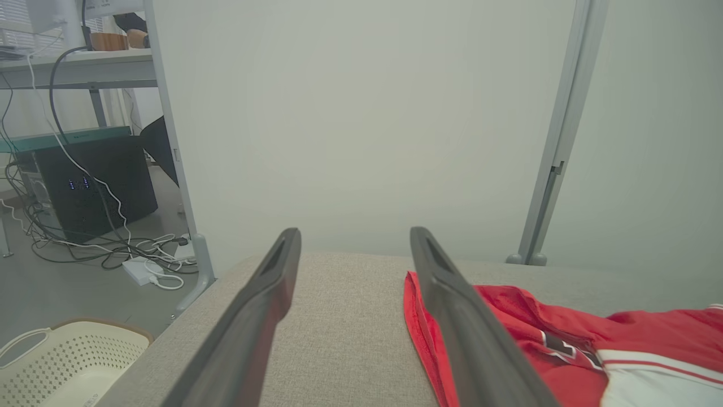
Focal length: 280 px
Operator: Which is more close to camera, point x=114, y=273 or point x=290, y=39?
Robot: point x=290, y=39
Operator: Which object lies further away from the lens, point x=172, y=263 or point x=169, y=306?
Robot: point x=172, y=263
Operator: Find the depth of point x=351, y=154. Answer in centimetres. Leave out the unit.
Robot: 73.8
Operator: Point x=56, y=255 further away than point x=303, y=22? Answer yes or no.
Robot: Yes.
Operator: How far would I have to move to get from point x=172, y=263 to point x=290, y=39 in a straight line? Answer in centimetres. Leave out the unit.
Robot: 105.2
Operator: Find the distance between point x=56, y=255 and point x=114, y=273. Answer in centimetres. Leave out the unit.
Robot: 43.3
